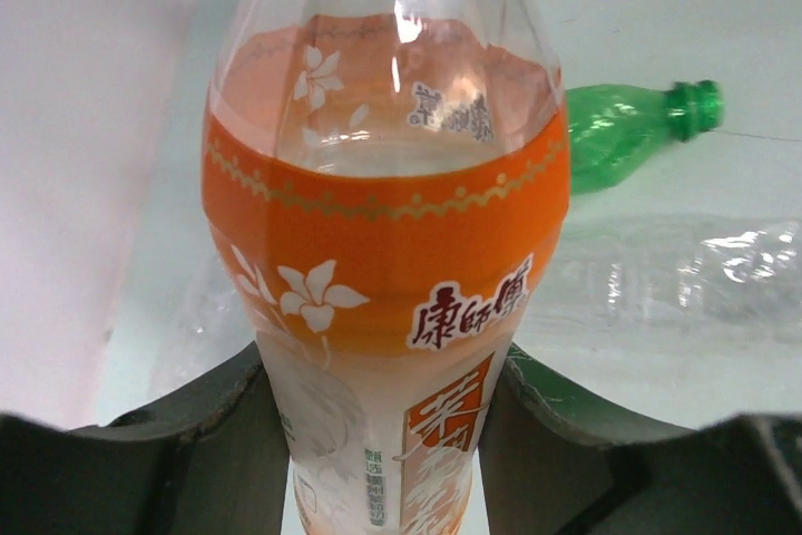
Relative to the end effector, the green cap at (x=693, y=99) falls on the right.
Along where the gripper points, the separation between its tips and the green bottle at (x=627, y=119) is 0.14 m.
Judging by eye, the green cap at (x=693, y=99) is 0.25 m from the camera.
Relative to the end effector, the green bottle at (x=627, y=119) falls on the right.
